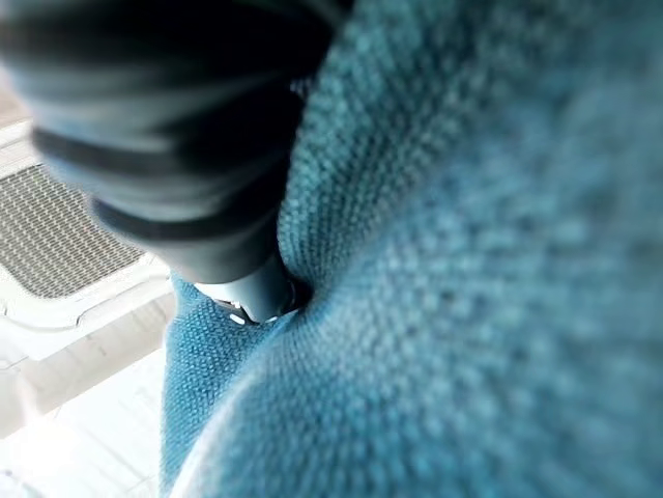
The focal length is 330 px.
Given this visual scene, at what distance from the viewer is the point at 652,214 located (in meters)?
0.033

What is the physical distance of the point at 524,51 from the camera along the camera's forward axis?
1.58 inches

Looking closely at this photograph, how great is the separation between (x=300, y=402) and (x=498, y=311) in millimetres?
41

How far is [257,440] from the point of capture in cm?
6.5

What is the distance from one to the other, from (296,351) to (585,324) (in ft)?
0.170

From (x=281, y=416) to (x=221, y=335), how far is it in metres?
0.038

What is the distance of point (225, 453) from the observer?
2.73 inches

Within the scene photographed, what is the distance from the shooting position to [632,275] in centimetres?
3.4

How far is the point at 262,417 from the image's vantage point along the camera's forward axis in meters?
0.069

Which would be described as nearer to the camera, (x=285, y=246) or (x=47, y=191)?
(x=285, y=246)

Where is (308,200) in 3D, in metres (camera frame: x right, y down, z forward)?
(-0.002, -0.013, 0.067)

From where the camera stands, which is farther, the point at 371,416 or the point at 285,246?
the point at 285,246

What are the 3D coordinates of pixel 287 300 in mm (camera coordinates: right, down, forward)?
(-8, 9, 86)

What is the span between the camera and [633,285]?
0.110 feet

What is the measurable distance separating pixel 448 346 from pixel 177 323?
8.7 cm

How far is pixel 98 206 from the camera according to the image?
2.81 inches

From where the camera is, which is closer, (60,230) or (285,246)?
(285,246)

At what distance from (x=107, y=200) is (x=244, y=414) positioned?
0.054 m

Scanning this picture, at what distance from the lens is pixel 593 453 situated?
35 millimetres

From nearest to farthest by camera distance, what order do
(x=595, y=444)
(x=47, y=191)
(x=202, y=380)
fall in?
(x=595, y=444), (x=202, y=380), (x=47, y=191)

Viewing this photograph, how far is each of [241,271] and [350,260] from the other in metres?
0.028

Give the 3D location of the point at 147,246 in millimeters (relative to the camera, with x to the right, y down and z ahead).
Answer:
(-38, -4, 74)

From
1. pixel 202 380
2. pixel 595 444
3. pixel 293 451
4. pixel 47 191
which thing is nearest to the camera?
pixel 595 444
